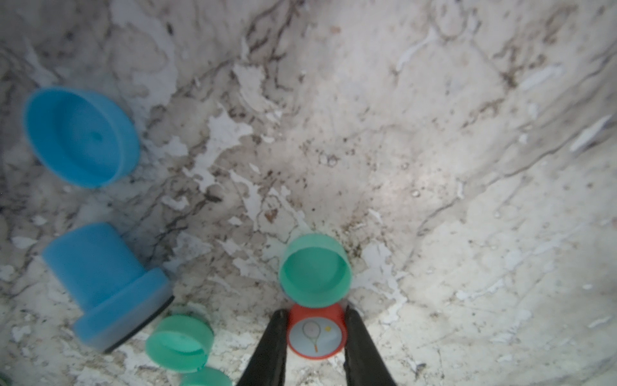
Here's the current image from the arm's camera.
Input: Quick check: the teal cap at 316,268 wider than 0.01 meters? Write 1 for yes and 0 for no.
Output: 1
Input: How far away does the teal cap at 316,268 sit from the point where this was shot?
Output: 0.083 meters.
